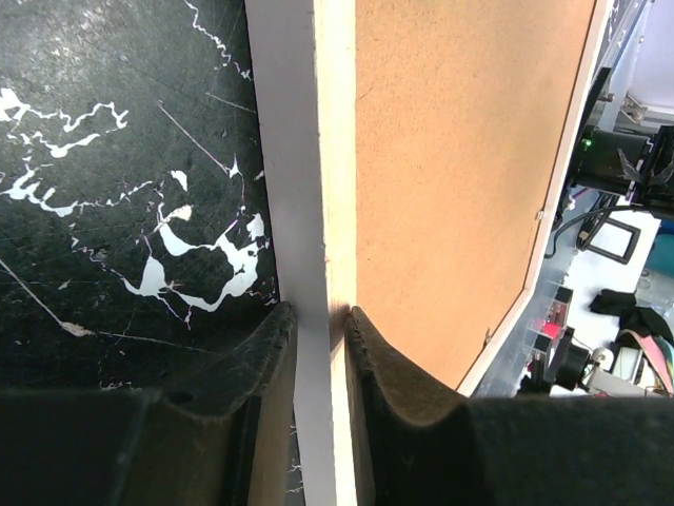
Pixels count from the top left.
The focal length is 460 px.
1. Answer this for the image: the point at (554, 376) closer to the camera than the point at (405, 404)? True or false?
false
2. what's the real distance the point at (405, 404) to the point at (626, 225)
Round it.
about 2.47 metres
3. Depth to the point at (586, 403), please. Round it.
about 0.03 metres
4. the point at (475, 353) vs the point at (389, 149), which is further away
the point at (475, 353)
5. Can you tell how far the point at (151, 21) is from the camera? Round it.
about 0.09 metres
